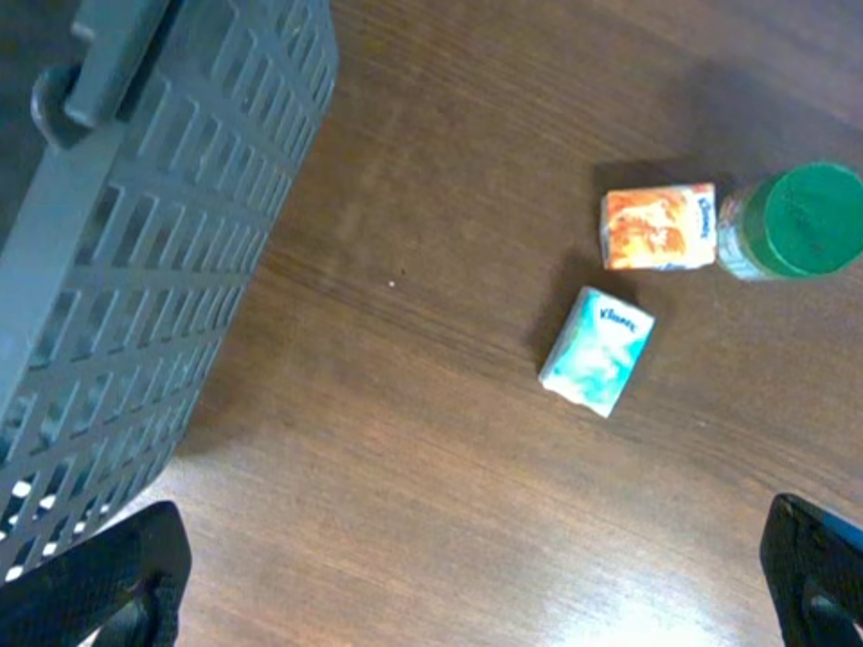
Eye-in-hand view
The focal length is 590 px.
My fingers vs the grey basket near 83,270: how far apart, left to right, in centimetres?
left by 12.7

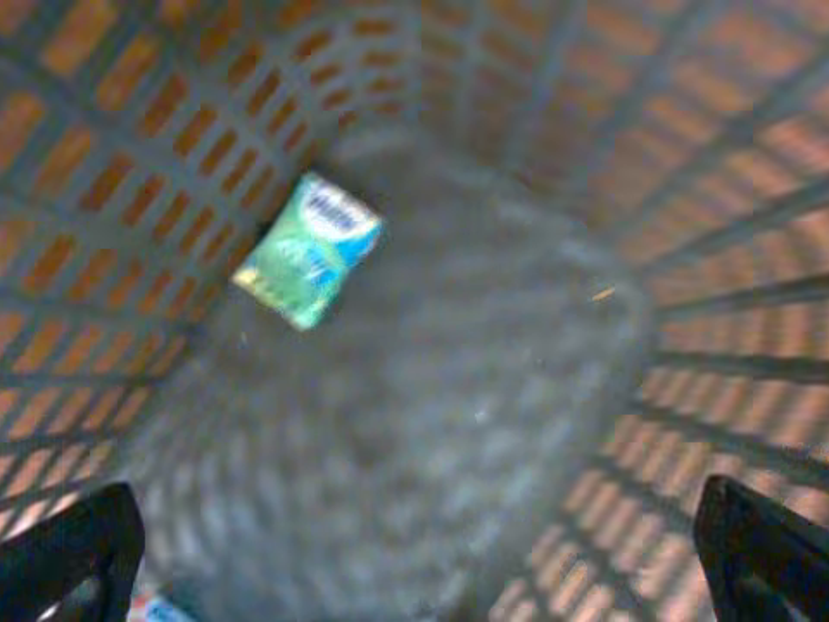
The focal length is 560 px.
My fingers vs the small green packet: how far apart, left to right, in centimetres?
left by 6.2

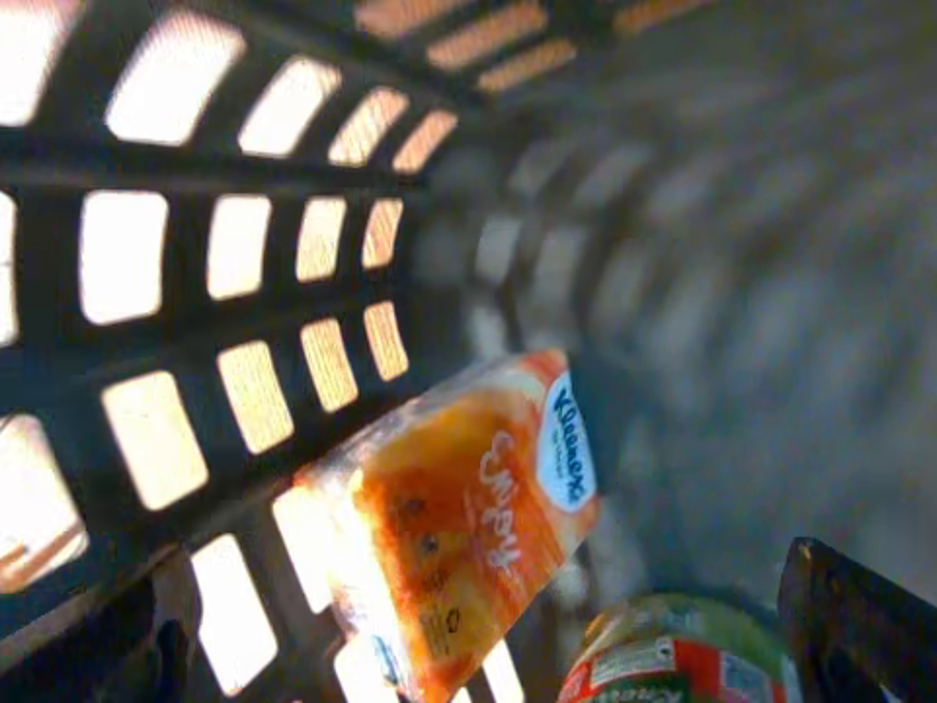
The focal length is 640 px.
My fingers vs the basket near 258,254: how far apart, left to right, in centimetres?
left by 4.5

